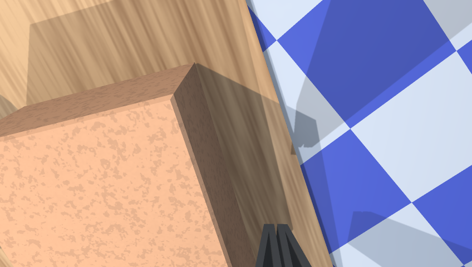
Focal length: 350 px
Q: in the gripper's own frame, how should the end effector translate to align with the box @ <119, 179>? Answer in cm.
Shift it 3.5 cm to the left and 2.1 cm up.
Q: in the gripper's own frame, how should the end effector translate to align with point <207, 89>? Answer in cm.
Shift it 1.8 cm to the left and 3.1 cm up.
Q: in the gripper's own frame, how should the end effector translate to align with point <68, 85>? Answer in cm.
Shift it 5.8 cm to the left and 3.2 cm up.
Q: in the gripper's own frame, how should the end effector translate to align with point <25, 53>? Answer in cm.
Shift it 6.9 cm to the left and 4.1 cm up.
